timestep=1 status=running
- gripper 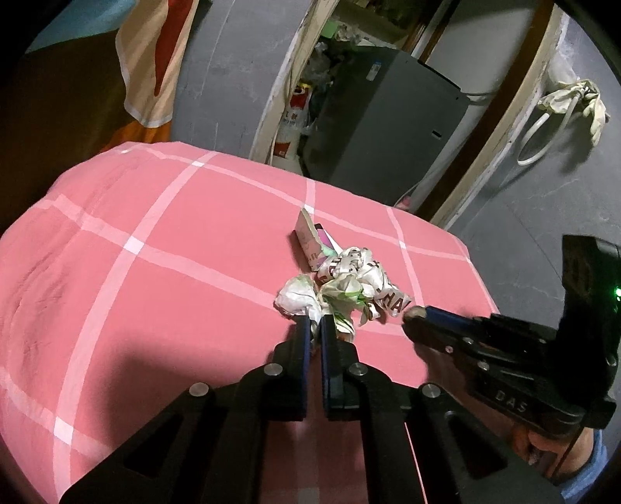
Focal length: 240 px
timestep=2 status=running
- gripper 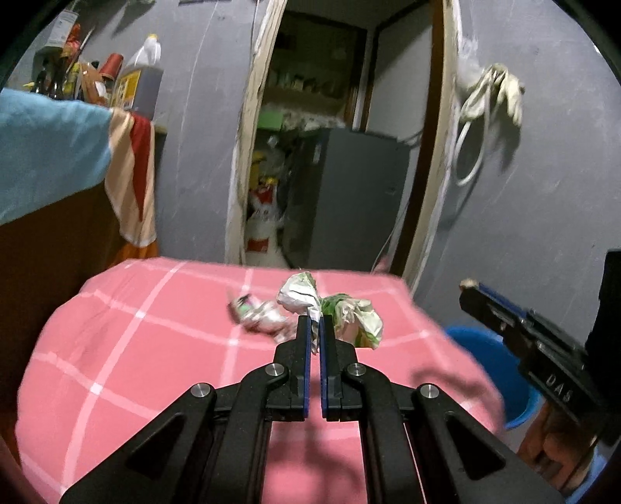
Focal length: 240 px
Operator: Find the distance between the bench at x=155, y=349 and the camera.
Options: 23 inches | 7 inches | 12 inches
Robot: 7 inches
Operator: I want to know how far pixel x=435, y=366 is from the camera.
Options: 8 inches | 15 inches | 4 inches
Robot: 8 inches
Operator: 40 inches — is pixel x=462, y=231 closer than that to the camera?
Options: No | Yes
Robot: Yes
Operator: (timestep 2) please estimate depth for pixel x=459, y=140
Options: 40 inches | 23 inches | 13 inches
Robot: 23 inches
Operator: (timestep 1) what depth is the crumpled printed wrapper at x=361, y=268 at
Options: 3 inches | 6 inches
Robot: 6 inches
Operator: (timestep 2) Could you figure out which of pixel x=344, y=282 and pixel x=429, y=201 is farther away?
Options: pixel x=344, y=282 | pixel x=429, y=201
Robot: pixel x=429, y=201
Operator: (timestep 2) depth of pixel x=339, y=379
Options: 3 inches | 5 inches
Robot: 3 inches
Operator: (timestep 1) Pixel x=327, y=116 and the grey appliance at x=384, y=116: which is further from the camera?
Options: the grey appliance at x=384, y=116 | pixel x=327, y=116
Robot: pixel x=327, y=116
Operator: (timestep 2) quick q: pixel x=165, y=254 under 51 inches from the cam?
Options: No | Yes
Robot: Yes
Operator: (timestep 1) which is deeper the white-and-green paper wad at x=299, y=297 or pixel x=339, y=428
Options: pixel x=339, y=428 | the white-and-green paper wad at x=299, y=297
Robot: the white-and-green paper wad at x=299, y=297
